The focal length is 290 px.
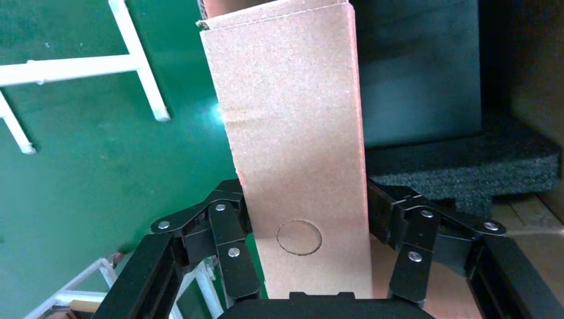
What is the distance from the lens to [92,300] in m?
1.301

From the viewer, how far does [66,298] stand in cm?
136.7

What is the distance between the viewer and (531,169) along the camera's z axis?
0.328 meters

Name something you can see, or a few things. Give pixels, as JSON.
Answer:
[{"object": "small cardboard box", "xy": [293, 127]}]
